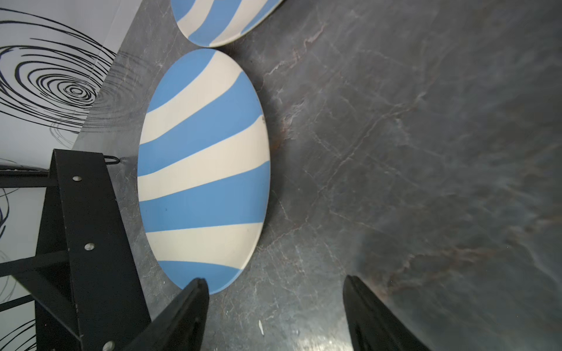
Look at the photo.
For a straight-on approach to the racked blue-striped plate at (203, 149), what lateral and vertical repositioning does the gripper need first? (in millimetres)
Left: 67 mm; up: 28 mm
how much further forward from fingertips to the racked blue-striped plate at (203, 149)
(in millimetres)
About 107 mm
